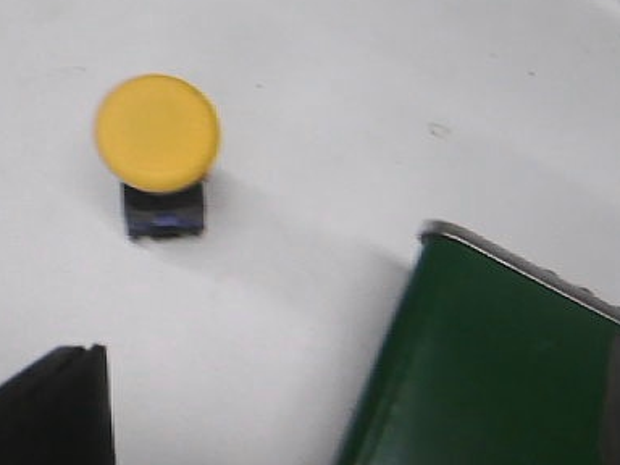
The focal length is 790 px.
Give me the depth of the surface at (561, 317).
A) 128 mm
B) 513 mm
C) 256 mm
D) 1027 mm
C)
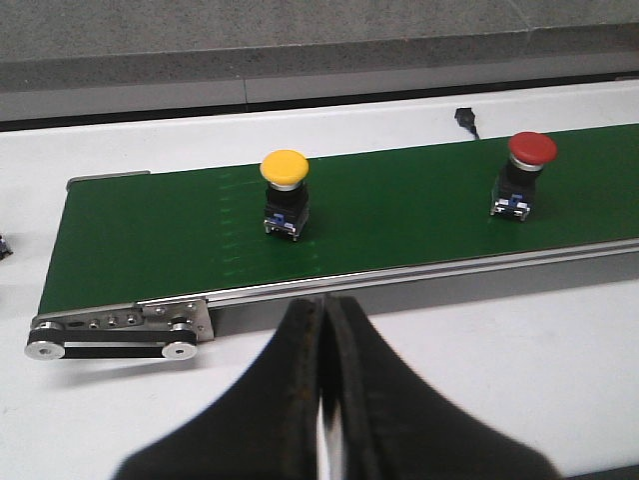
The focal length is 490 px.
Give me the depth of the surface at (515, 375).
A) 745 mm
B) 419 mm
B)
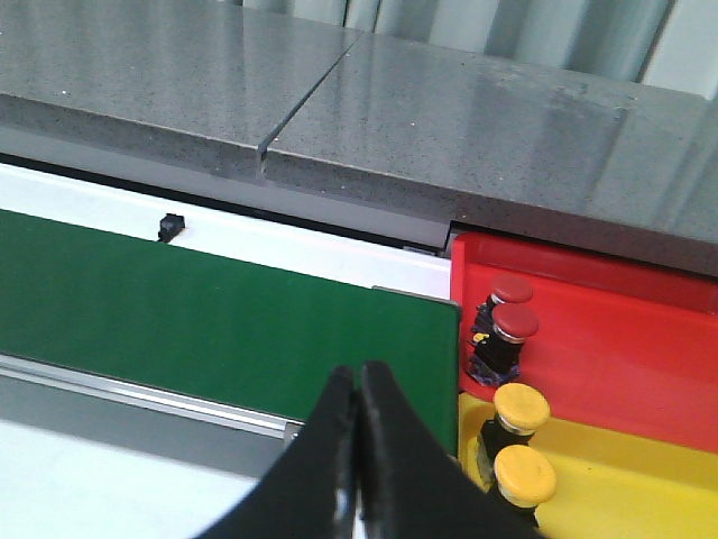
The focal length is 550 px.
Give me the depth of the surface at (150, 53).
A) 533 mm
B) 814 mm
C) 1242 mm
B)
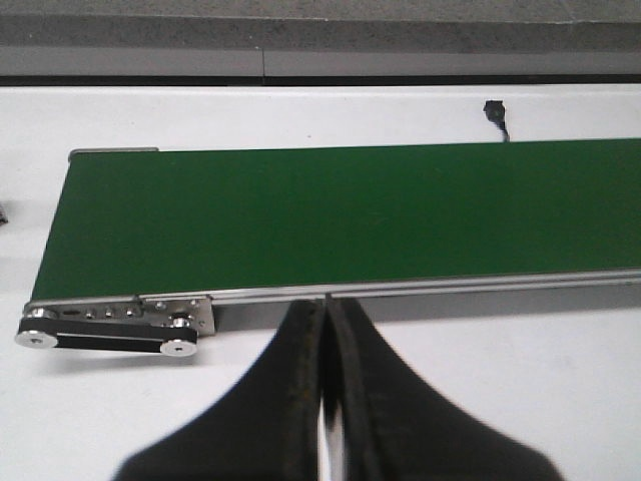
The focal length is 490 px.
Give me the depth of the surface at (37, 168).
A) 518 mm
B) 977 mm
A)
